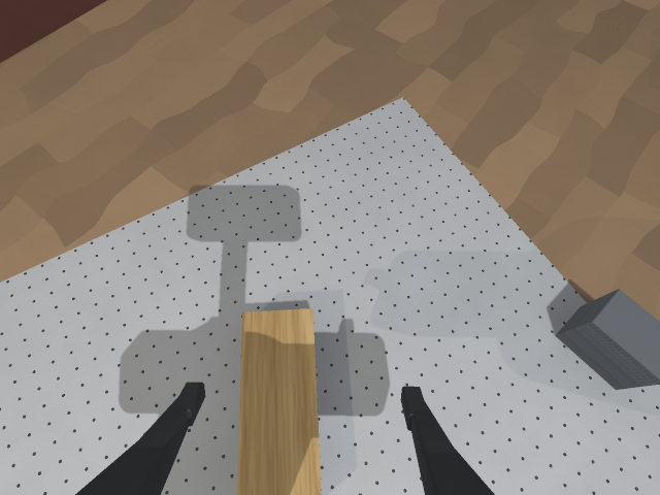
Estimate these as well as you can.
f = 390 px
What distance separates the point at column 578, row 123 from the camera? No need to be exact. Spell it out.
fourteen inches

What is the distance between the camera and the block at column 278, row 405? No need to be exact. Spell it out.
nine inches

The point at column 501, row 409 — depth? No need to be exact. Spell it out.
ten inches

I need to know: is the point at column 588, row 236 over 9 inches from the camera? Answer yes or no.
yes

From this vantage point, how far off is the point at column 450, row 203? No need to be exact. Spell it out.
twelve inches

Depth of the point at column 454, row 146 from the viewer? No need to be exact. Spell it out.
thirteen inches

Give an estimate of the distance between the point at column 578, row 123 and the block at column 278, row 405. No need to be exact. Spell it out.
fourteen inches

